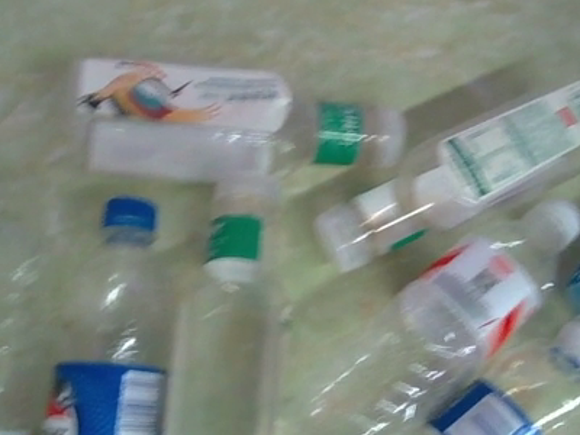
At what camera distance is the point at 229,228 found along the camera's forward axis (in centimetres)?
32.7

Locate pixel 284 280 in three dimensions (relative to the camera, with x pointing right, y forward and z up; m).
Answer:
(-0.003, 0.367, -0.041)

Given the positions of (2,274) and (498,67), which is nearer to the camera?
(2,274)

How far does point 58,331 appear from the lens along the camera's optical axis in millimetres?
318

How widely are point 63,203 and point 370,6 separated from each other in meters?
0.269

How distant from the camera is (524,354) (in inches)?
13.58

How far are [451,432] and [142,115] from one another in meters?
0.243

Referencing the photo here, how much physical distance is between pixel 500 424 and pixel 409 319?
2.90 inches

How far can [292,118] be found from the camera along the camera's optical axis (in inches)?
13.83

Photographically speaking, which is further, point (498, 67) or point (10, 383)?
point (498, 67)

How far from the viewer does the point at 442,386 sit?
30.1 cm

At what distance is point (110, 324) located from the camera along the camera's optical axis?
0.318 m

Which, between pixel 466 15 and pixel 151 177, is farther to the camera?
pixel 466 15

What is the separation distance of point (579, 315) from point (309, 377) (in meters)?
0.180

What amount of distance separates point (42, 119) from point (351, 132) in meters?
0.204

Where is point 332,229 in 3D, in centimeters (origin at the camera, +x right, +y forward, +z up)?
(2.5, 33.7, -0.8)

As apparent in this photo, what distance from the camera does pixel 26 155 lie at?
37.7 centimetres

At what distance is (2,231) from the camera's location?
0.355 m

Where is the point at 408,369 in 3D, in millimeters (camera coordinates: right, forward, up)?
(66, 311, -85)

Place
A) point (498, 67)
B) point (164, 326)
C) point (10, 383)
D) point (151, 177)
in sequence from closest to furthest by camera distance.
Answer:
1. point (10, 383)
2. point (164, 326)
3. point (151, 177)
4. point (498, 67)

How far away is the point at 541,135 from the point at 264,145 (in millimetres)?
170

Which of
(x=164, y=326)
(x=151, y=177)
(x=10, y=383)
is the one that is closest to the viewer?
(x=10, y=383)

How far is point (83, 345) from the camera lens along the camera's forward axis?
30.0 cm
